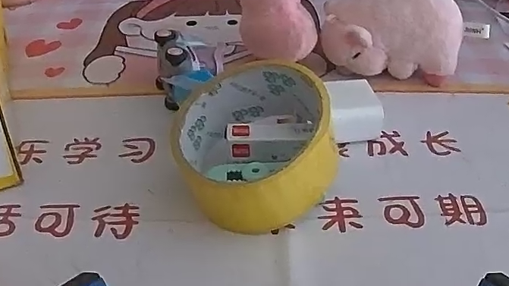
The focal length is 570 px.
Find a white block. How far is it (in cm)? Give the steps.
Location: (357, 108)
Opposite edges: (351, 79), (362, 142)
Size in pixels = sqrt((362 - 351)^2 + (142 - 79)^2) = 64 px
True size ≈ 4.3 cm
Distance = focal length * true size / size in pixels = 570 * 4.3 / 64 = 38.3 cm
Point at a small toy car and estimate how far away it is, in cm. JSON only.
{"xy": [174, 61], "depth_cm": 36.2}
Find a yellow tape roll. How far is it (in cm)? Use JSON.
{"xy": [255, 146], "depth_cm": 31.5}
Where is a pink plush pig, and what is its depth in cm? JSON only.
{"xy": [397, 27], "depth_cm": 38.9}
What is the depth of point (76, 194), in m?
0.31
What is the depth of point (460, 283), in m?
0.27
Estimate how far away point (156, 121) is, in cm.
37.5
